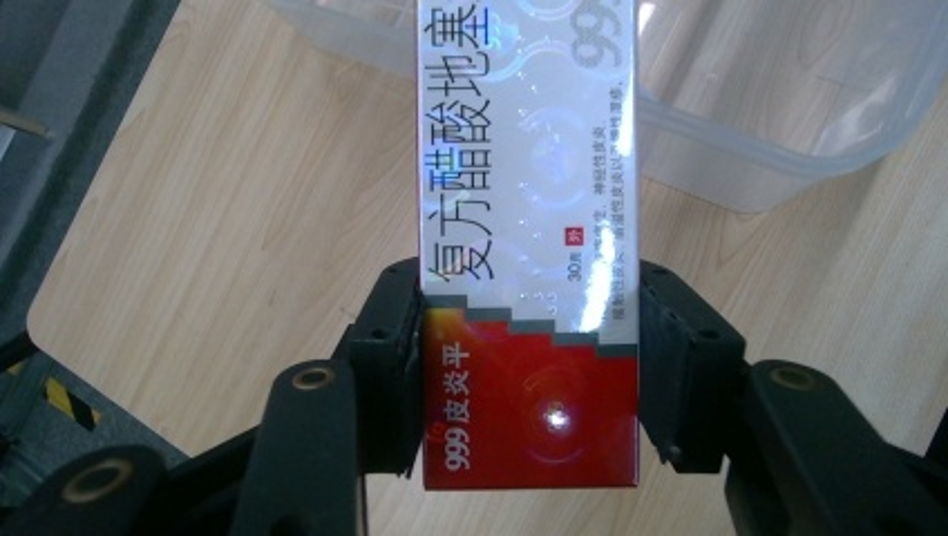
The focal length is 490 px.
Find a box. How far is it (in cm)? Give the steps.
Position in the image: (528, 184)
Endpoints: (422, 245), (636, 241)
Apparent size = √((636 − 422)² + (245 − 241)²) = 214 px
Physical size ≈ 4.0 cm
Depth = focal length × physical size ÷ apparent size = 490 × 4.0 ÷ 214 = 9.2 cm
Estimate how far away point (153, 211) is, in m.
0.385
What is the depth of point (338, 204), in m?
0.346
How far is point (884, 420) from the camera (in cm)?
25.3
